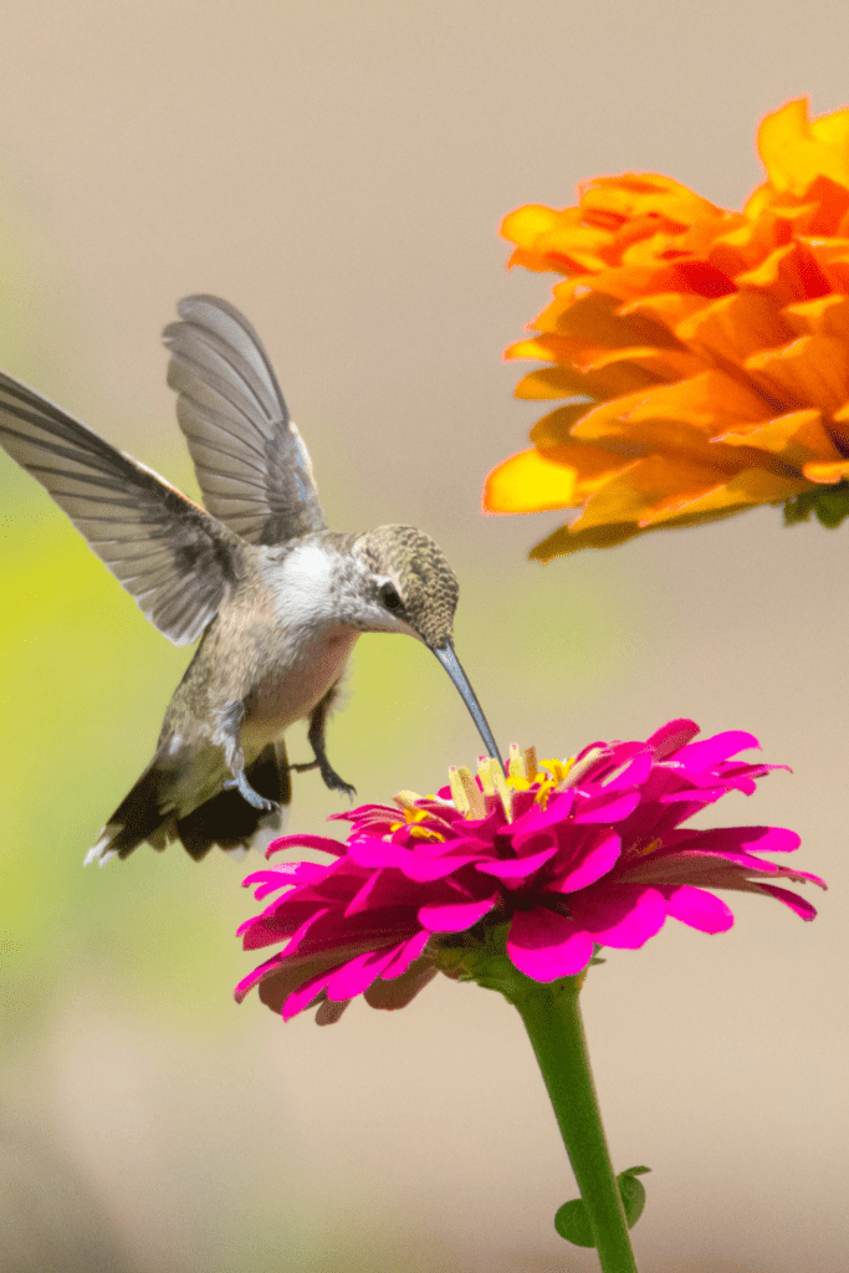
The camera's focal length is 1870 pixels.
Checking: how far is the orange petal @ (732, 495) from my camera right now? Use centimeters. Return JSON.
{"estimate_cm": 25.1}

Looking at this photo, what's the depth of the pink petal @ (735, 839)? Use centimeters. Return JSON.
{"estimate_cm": 22.2}

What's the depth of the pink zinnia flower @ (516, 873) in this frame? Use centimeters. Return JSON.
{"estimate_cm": 20.9}

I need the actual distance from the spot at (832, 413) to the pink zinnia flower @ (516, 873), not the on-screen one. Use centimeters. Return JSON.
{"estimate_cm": 7.9}

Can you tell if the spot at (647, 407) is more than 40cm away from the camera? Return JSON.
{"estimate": false}

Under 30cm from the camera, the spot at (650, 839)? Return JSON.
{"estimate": true}

